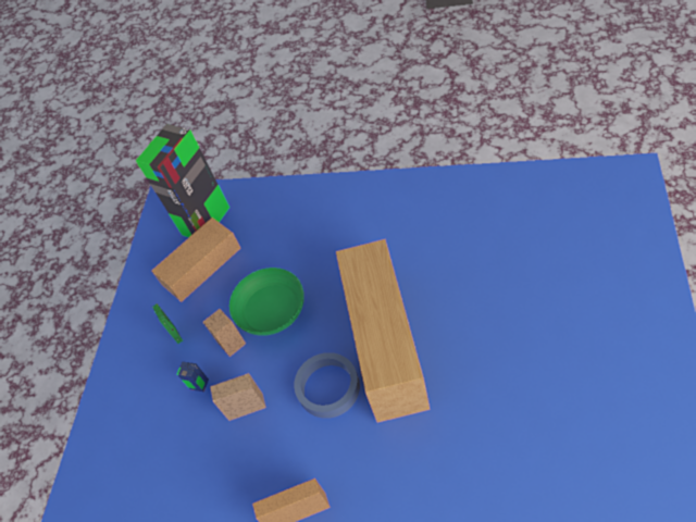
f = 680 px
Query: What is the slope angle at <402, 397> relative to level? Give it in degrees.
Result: 90
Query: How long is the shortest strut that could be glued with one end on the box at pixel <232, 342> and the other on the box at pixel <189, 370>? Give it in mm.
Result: 48
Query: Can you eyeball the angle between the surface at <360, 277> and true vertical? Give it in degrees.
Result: 90
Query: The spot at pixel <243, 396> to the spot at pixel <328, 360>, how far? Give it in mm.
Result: 141
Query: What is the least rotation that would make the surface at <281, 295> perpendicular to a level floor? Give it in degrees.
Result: 90
